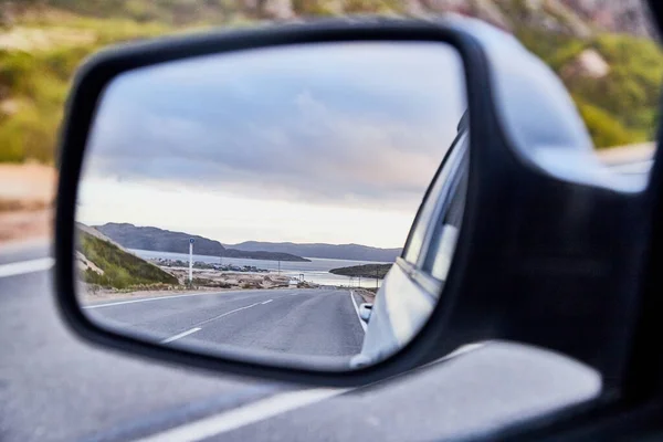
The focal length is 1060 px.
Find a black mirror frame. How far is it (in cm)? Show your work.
Position in the image: (220, 45)
Opposite edges: (58, 297), (442, 25)
Span in pixels = √((442 - 58)² + (297 - 25)²) = 471 px
Actual span ≈ 22.5 cm
Depth = focal length · actual span / span in pixels = 1060 · 22.5 / 471 = 50.6 cm
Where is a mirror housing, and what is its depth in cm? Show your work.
Position in the image: (505, 190)
Opposite edges: (63, 146), (642, 239)
Span in pixels = √((642 - 63)² + (239 - 146)²) = 586 px
Actual span ≈ 21.7 cm
Depth = focal length · actual span / span in pixels = 1060 · 21.7 / 586 = 39.3 cm
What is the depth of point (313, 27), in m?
0.468
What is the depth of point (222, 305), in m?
0.495
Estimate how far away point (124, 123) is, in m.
0.533
